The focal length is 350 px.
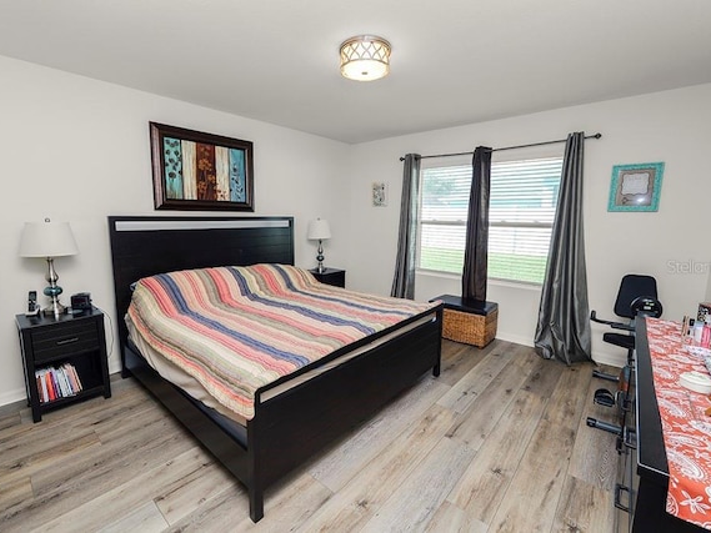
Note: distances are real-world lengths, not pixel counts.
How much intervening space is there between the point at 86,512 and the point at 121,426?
2.28 feet

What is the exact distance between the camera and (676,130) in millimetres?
2851

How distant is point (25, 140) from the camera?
225cm

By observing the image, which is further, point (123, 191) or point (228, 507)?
point (123, 191)

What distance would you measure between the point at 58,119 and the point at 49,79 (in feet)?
0.85

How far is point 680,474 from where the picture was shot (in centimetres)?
87

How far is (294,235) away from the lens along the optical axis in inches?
164

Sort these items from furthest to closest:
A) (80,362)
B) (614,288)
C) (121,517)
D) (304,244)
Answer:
(304,244) > (614,288) > (80,362) > (121,517)

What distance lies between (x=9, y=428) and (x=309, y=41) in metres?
3.01

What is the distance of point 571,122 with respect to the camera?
3.26 metres

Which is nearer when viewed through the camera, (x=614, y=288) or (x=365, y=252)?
(x=614, y=288)

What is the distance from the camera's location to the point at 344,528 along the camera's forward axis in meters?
1.54

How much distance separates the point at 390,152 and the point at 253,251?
218cm

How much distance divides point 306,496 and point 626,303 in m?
2.88

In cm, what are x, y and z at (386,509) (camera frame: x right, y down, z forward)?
(14, 115, 165)

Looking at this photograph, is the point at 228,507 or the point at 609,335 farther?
the point at 609,335

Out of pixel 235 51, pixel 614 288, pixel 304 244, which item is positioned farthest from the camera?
pixel 304 244

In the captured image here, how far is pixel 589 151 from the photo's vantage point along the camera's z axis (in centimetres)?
321

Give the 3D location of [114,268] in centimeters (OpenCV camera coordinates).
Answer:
(-191, 2, 267)

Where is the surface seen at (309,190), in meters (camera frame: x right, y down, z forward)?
(-0.59, -0.96, 4.35)

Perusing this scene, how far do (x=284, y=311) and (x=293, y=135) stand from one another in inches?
93.0

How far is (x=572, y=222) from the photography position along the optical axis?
10.7 feet

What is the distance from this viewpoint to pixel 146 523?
59.5 inches
